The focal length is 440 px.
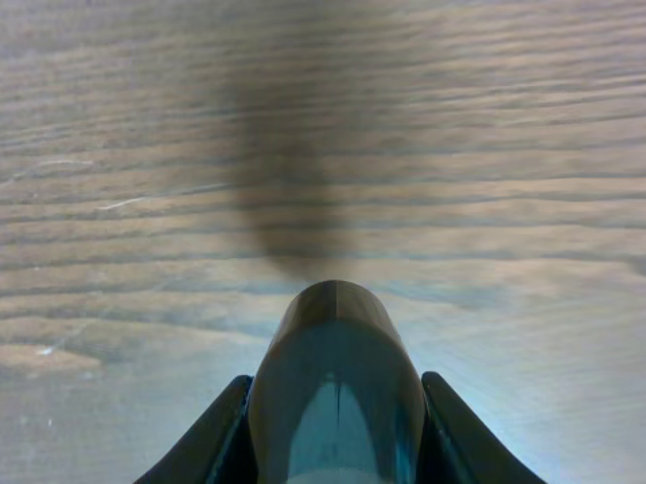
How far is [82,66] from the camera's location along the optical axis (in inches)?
7.68

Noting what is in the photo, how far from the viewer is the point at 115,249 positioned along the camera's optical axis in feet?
0.64

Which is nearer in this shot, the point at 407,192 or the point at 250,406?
the point at 250,406

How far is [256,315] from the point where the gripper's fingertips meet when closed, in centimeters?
10.3

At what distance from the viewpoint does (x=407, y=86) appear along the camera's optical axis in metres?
0.19

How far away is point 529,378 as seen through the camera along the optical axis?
0.19m

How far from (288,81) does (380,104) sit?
0.04 metres

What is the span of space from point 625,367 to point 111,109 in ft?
0.85

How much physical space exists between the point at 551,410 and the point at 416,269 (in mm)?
88

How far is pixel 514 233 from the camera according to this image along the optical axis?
19.3 centimetres

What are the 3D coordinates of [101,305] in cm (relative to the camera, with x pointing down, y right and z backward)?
(2.8, -9.9, -19.5)

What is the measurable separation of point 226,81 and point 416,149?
0.294 feet

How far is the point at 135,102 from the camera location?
19.5 centimetres

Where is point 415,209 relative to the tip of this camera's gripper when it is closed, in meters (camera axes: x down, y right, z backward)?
(-0.049, 0.041, -0.098)

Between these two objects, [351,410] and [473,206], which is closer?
[351,410]

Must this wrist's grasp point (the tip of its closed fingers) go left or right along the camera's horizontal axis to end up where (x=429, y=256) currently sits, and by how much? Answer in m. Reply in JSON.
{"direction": "right", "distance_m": 0.048}

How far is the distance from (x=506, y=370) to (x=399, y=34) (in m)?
0.16

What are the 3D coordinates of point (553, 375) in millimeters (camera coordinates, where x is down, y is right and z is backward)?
(60, 103, -193)

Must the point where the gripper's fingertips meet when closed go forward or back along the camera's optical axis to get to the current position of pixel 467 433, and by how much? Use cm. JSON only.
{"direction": "back", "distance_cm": 2.9}

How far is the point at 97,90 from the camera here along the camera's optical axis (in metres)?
0.20

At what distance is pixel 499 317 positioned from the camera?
0.635 ft

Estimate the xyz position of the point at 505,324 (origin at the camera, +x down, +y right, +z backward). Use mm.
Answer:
(37, 81, -193)

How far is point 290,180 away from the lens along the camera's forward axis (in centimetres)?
19.4

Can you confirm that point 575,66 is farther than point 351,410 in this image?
Yes
